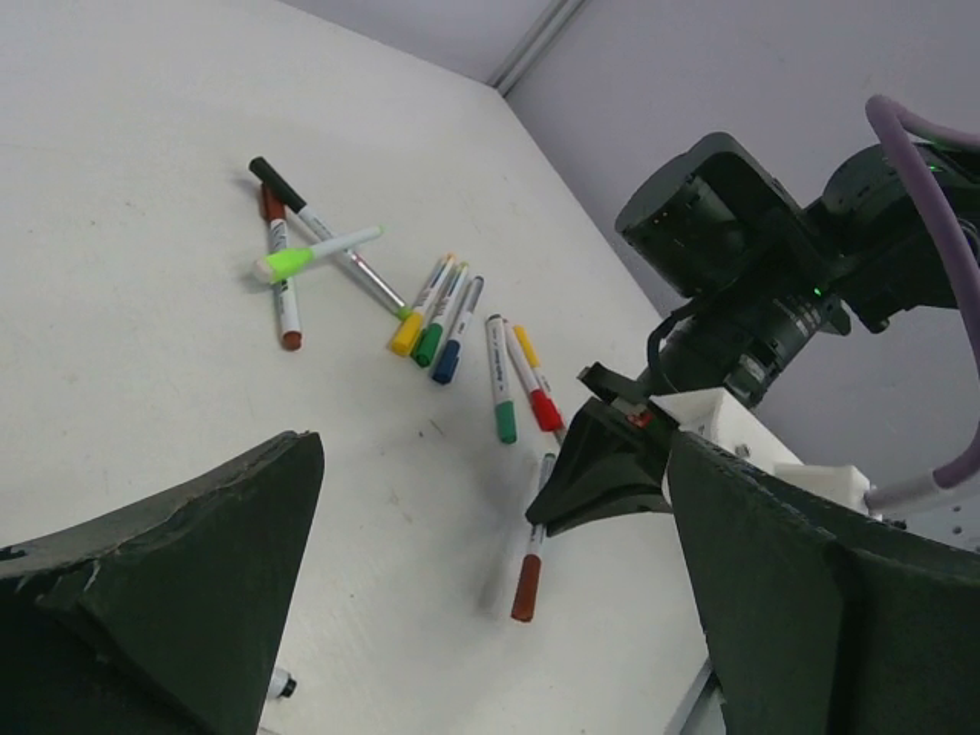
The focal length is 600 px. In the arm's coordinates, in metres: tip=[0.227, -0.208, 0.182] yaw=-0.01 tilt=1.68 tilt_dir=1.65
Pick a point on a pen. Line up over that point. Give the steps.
Pen: pixel (356, 264)
Spot straight below the gripper: (232, 654)
Offset right in the image ≈ -0.008 m (as if seen from straight overhead; perspective puts the point's pixel right of the landing spot)
Offset up in the image ≈ 0.255 m
Image right, in the arm's axes = (cos(yaw), sin(yaw)) = (cos(-0.01), sin(-0.01)) = (1.000, -0.010)
Image up, in the arm's axes = (-sin(yaw), cos(yaw)) = (0.010, 1.000)
Move = offset right × image right + offset up × image up = -0.008 × (1.000, -0.010) + 0.255 × (0.010, 1.000) = (-0.005, 0.255) m
Goal = tip + move = (0.227, -0.208) + (-0.005, 0.255) = (0.222, 0.047) m
Length of the move = √((-0.005)² + 0.255²) = 0.255 m
Lined up before the move (within 0.02 m)? 0.255 ≥ 0.02, so no
